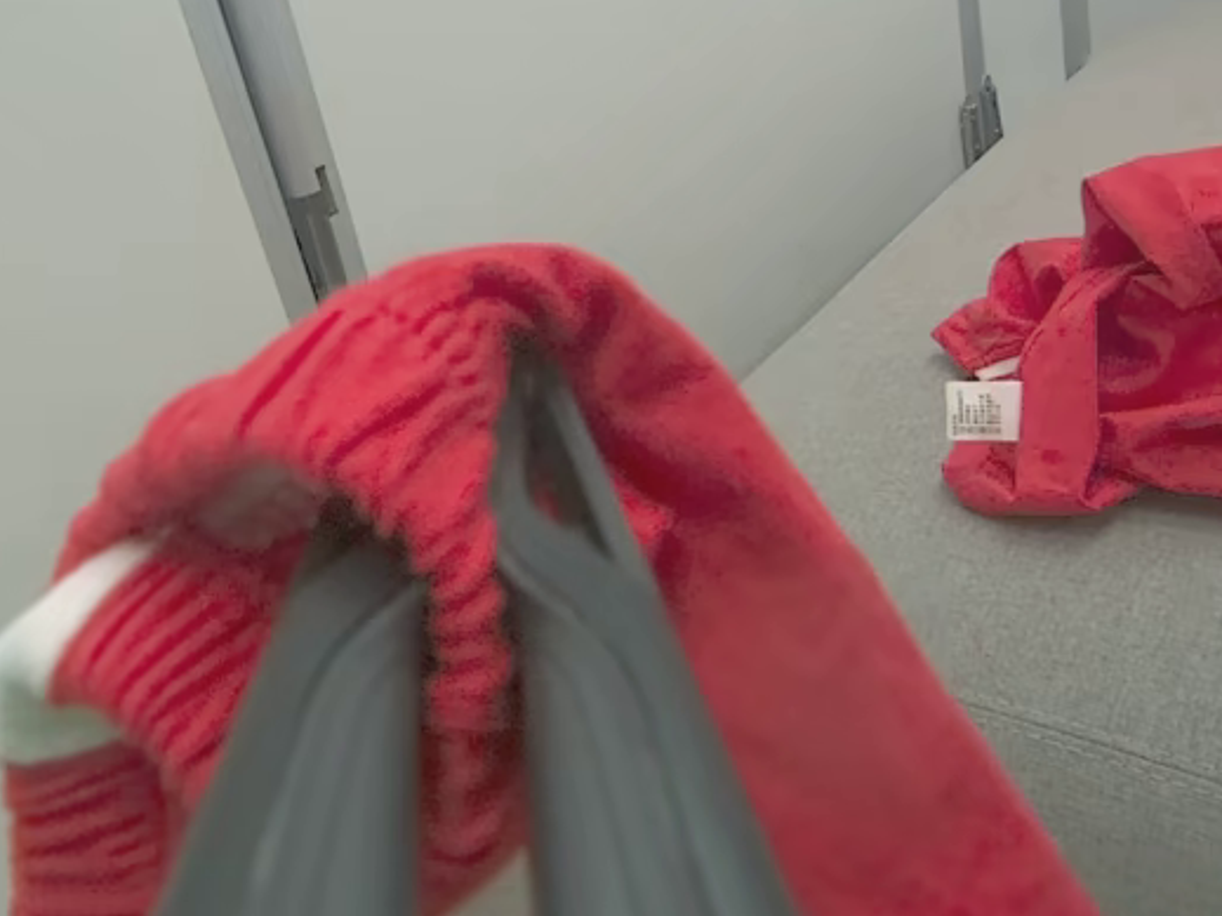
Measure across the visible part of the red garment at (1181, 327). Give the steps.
Actual size: about 13.3 cm
Opposite edges: (1175, 490), (1188, 151)
Size in the image = sqrt((1188 - 1175)^2 + (490 - 151)^2) = 339 px
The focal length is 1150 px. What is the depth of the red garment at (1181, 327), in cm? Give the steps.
Depth = focal length * actual size / size in the image = 1150 * 13.3 / 339 = 45.1 cm
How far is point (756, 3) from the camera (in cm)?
113.7
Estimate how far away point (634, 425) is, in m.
0.099
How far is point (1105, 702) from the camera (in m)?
0.402
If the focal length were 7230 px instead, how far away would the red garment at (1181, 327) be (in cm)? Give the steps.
Depth = focal length * actual size / size in the image = 7230 * 13.3 / 339 = 283.7 cm
